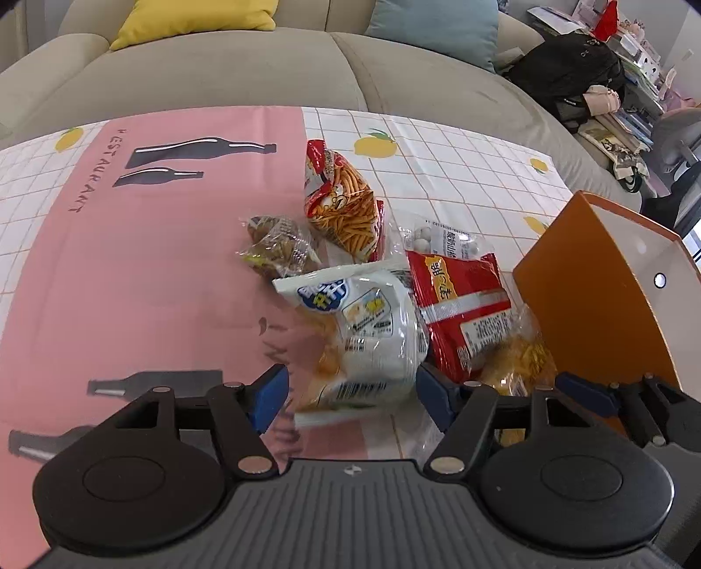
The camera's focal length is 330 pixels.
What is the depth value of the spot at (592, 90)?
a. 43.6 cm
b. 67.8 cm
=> b. 67.8 cm
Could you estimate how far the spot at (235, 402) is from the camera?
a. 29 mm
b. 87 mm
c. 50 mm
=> b. 87 mm
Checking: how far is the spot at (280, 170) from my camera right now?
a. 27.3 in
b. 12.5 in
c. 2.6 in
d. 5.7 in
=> b. 12.5 in
